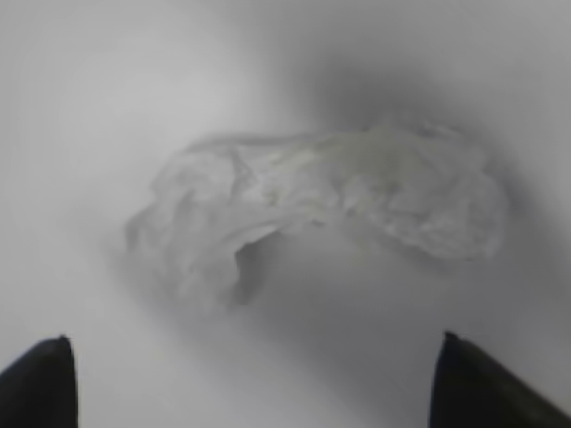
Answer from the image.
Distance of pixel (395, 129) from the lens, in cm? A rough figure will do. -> Approx. 20 cm
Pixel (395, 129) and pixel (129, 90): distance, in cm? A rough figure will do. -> Approx. 8 cm
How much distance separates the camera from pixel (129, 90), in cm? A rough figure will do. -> Approx. 21 cm
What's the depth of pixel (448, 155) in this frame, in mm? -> Approx. 201 mm
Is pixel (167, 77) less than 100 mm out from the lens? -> No
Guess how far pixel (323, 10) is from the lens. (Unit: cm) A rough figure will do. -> Approx. 21 cm
